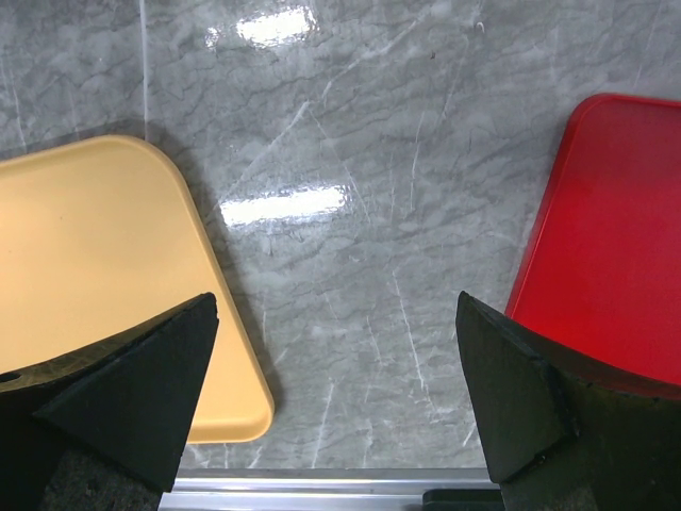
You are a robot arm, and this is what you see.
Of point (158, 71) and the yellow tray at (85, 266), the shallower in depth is point (158, 71).
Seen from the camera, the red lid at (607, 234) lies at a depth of 0.21 meters.
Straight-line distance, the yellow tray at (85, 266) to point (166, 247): 0.06 meters.
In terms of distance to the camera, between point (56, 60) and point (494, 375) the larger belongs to point (56, 60).
